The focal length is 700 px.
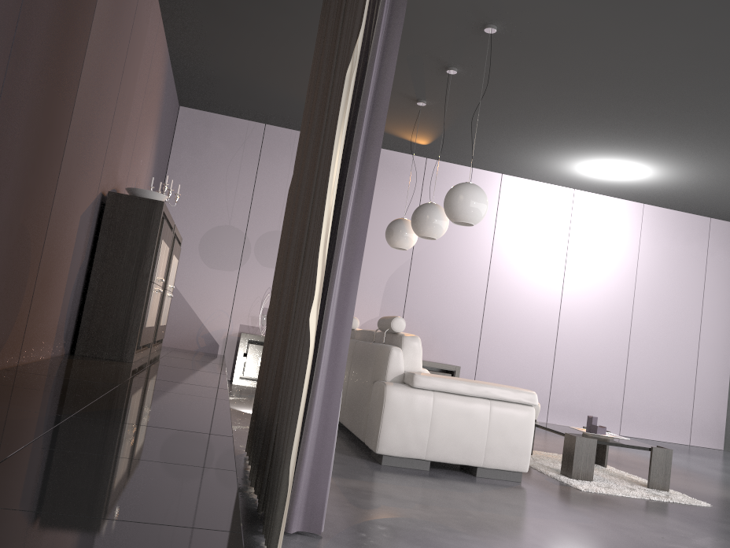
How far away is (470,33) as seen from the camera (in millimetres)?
5060

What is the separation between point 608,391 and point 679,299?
1577 millimetres

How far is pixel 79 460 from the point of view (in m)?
1.61

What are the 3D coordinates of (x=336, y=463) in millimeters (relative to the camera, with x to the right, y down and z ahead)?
(-155, 1019, 3793)

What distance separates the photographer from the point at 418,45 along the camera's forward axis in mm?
5395

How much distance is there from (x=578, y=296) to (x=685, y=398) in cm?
196

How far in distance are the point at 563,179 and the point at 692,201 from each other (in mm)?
1636

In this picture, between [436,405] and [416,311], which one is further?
[416,311]

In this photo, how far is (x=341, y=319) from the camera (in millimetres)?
2394

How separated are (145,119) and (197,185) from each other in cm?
224

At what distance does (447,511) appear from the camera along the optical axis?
3.06 m

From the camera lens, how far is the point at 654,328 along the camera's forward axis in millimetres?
9022

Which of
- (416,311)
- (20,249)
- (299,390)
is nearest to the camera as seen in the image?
(299,390)

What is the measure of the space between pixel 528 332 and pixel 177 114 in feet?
16.3

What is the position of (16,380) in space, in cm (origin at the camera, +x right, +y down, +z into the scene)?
(-139, 42, 279)

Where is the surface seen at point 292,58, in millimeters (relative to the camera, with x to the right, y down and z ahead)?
(-639, -1889, 6059)

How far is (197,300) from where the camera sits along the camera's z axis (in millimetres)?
7889

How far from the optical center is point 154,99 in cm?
605

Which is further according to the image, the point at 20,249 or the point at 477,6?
the point at 477,6

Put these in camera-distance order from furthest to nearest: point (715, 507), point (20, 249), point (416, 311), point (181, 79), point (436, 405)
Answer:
point (416, 311), point (181, 79), point (715, 507), point (436, 405), point (20, 249)

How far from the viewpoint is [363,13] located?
6.57ft

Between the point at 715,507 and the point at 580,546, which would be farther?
the point at 715,507

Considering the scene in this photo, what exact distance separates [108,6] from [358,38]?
2361 mm
